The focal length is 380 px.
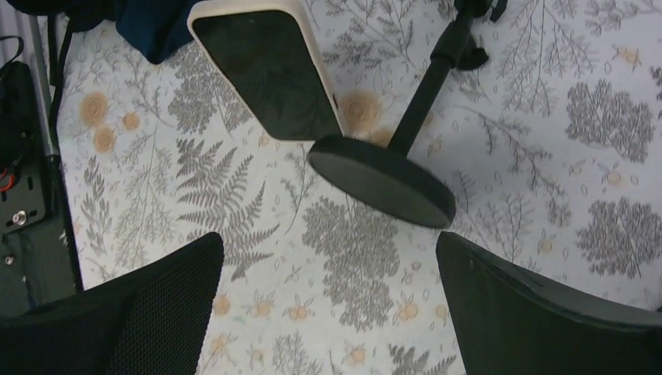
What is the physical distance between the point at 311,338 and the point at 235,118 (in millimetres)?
221

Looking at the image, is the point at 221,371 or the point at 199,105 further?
the point at 199,105

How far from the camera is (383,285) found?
31.8 centimetres

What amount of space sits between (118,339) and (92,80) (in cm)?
44.6

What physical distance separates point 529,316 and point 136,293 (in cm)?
8.8

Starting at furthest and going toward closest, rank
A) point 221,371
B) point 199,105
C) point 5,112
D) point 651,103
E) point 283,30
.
point 5,112 → point 199,105 → point 221,371 → point 651,103 → point 283,30

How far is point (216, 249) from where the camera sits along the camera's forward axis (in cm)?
13.9

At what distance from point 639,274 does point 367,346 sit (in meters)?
0.21

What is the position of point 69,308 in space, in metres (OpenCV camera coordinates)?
(-0.052, 0.024, 0.074)

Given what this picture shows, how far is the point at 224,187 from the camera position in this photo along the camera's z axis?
36.8 cm

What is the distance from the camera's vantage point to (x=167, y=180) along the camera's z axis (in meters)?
0.39

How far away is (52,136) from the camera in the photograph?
43.2 centimetres

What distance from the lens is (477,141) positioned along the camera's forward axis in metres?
0.31

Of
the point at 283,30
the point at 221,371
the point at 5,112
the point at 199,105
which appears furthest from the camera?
the point at 5,112

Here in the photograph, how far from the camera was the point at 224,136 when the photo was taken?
1.230 feet

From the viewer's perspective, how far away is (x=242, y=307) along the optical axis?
0.35m

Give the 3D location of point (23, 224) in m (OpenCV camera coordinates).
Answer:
(-0.343, 0.041, 0.416)

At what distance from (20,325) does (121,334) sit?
0.083 feet

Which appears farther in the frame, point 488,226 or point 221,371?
point 221,371

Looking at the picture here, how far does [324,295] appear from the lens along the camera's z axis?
1.082 feet

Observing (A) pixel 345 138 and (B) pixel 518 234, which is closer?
(A) pixel 345 138

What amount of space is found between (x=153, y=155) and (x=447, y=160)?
0.969 feet

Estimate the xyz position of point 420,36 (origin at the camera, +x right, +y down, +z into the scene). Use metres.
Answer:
(0.080, -0.135, 0.337)
